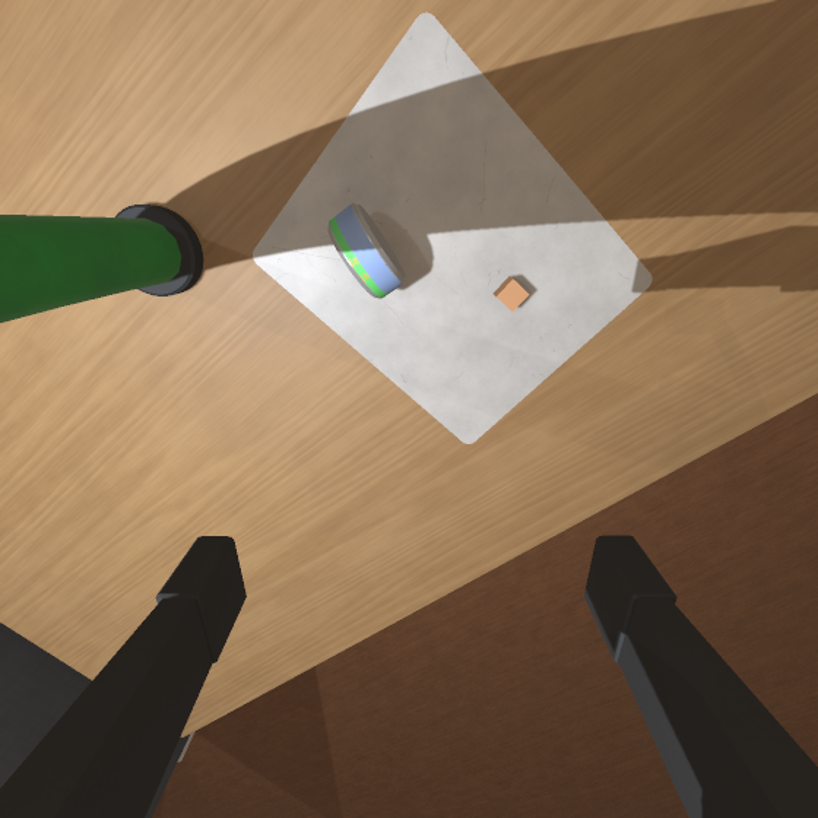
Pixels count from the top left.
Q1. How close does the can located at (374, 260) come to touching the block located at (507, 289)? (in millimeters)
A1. 97

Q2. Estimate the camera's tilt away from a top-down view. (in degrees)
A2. 24

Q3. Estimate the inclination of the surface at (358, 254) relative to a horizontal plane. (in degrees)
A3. 2

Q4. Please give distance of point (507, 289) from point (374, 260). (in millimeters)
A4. 146

